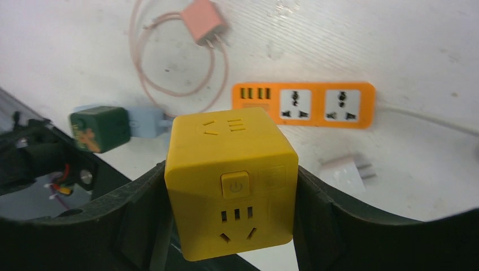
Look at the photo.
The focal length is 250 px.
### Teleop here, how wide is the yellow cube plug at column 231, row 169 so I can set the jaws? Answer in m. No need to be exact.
I'd put it at 0.06 m.

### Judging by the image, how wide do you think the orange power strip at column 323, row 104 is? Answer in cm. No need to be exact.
5 cm

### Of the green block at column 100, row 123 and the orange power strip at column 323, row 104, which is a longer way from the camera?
The green block, I'd say.

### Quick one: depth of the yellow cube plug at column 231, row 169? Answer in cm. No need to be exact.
Looks like 10 cm.

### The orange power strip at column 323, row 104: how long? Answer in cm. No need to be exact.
Somewhere around 16 cm.

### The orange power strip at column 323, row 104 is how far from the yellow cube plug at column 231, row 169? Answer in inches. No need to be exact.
~8 in

